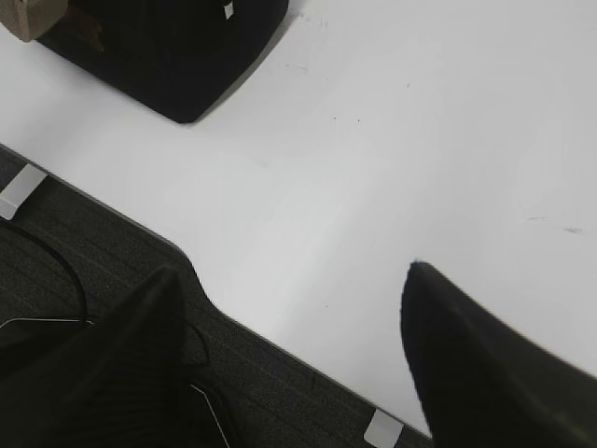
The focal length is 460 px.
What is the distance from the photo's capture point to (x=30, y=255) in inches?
48.43

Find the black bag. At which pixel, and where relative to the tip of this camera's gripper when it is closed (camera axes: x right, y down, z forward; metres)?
(176, 48), offset (-0.086, -0.138, 0.205)

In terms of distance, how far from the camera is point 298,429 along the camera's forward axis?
1053mm

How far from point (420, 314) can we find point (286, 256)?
233mm

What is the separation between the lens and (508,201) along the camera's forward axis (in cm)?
35.6

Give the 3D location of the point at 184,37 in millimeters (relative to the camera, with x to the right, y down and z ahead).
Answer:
(-82, -119, 324)

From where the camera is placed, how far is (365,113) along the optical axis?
0.385 metres

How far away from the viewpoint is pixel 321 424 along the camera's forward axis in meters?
1.054

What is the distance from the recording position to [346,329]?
0.317 metres

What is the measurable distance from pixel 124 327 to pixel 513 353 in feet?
0.229

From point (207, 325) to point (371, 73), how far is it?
2.928 ft

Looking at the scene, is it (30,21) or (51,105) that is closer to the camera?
(30,21)

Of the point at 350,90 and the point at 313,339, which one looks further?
the point at 350,90

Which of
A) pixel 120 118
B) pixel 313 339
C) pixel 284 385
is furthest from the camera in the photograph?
pixel 284 385

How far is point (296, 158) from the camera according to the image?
36.8cm

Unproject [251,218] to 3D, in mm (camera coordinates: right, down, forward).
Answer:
(-37, 9, 347)

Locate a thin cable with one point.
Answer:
(70, 272)

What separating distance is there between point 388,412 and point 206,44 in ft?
0.946

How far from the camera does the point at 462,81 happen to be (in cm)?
39.8
